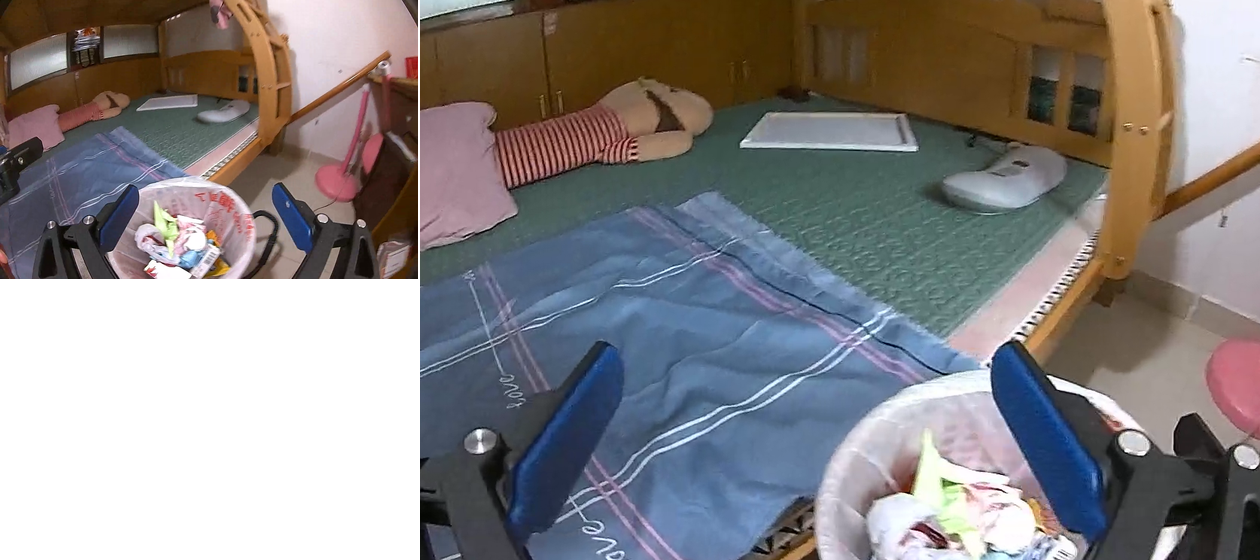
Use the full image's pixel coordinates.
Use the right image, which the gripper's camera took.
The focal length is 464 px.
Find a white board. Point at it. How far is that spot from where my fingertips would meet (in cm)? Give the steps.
Where the fingertips would meet: pixel (805, 337), depth ≈ 13.1 cm
White board: pixel (833, 131), depth ≈ 142.6 cm
Ahead = object depth - fingertip depth = 142.6 - 13.1 = 129.5 cm
Right of the fingertips ≈ 8.4 cm
Down from the fingertips ≈ -30.2 cm
Total distance = √(ahead² + right² + down²) = √(129.5² + 8.4² + (-30.2)²) = 133.2 cm
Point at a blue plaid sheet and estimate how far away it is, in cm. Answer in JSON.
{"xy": [561, 344], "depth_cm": 52.7}
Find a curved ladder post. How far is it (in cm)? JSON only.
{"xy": [1126, 110], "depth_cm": 65.2}
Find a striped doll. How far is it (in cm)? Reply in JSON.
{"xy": [599, 141], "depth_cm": 118.4}
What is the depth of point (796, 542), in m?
0.33
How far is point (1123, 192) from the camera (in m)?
0.69
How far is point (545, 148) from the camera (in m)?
1.10
